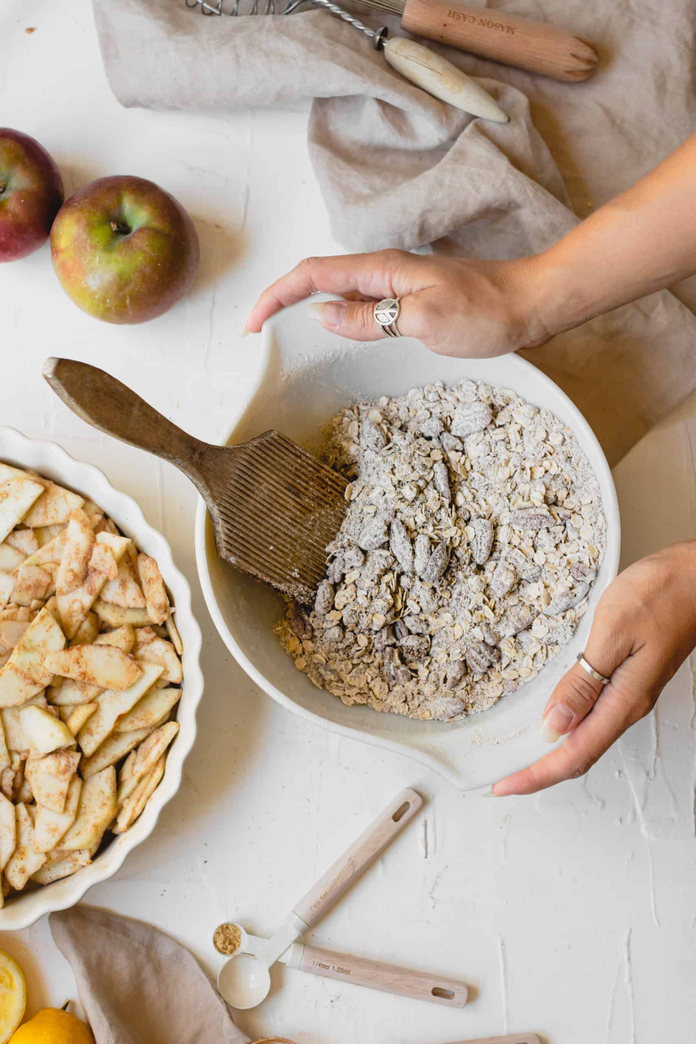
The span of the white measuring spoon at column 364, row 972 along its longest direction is 12.5 centimetres.
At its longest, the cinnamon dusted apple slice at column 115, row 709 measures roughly 5.8 centimetres.
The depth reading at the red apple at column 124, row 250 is 60.3 centimetres.
